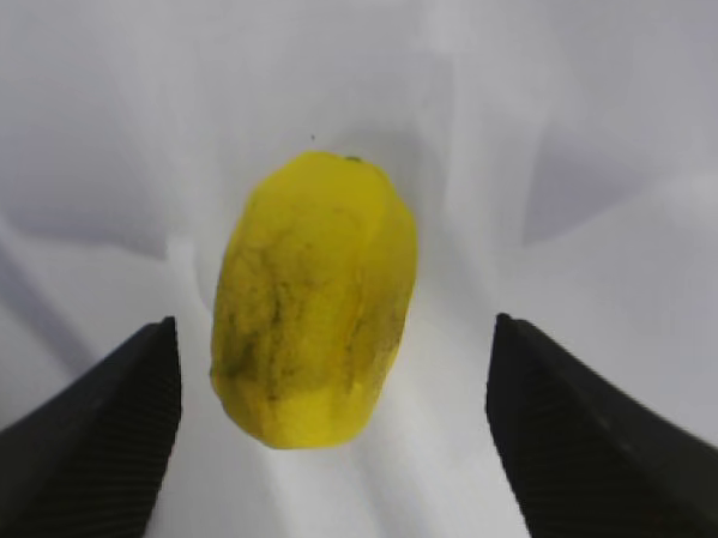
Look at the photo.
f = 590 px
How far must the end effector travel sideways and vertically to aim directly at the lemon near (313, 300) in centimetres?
Left by 0.3 centimeters, then up by 1.5 centimeters
